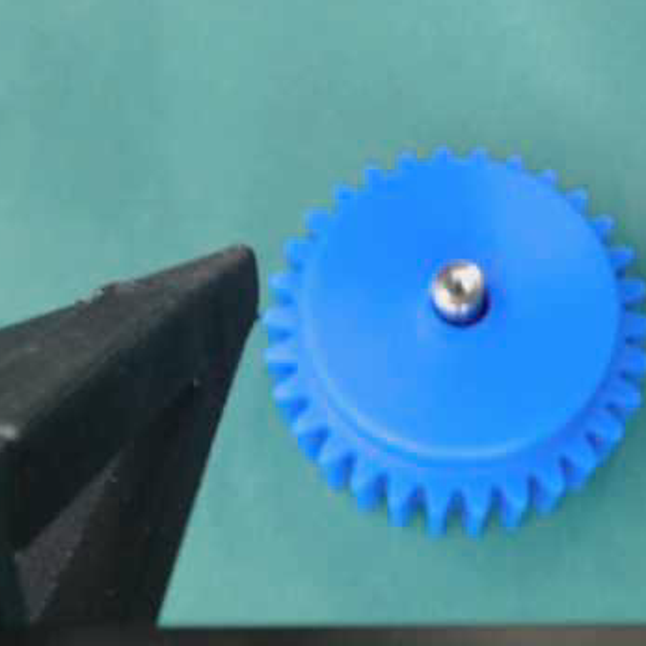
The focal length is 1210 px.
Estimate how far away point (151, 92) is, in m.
0.333
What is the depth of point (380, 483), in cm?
27.9
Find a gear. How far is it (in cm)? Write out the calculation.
Location: (457, 339)
Edges: (306, 454), (611, 221)
Span in pixels = √((611 − 306)² + (454 − 221)²) = 384 px
Actual span ≈ 9.1 cm
Distance = focal length × actual span / span in pixels = 1210 × 9.1 / 384 = 28.7 cm
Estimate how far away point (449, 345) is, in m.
0.270
